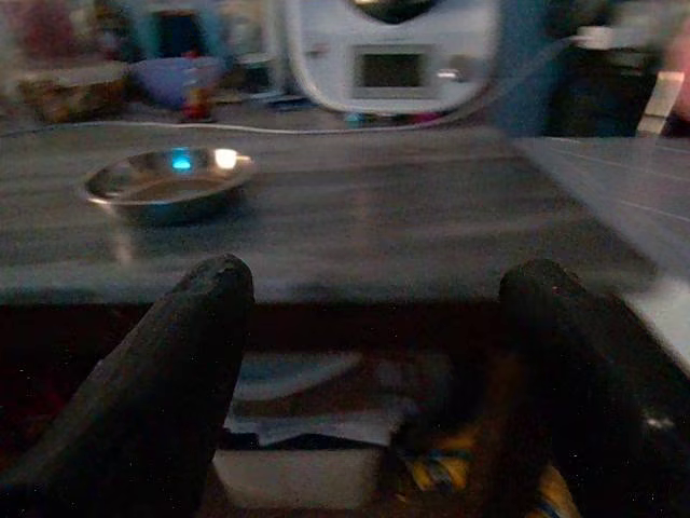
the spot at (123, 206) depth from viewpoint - 32.6 centimetres
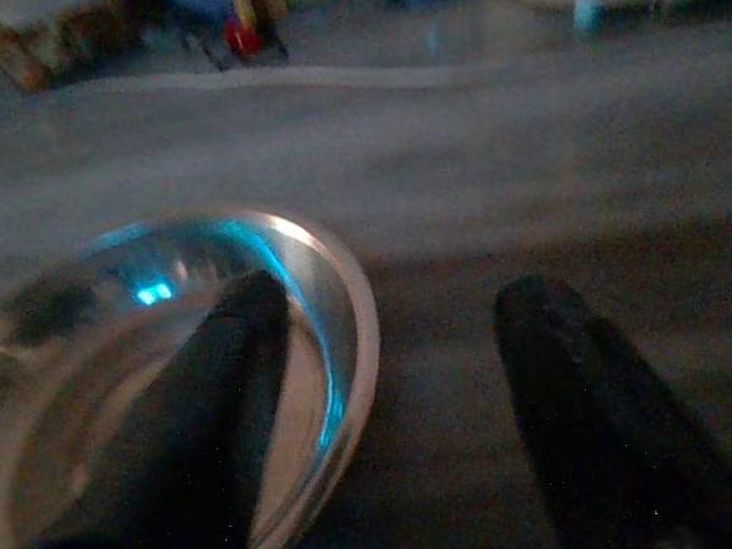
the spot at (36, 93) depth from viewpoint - 37.4 centimetres
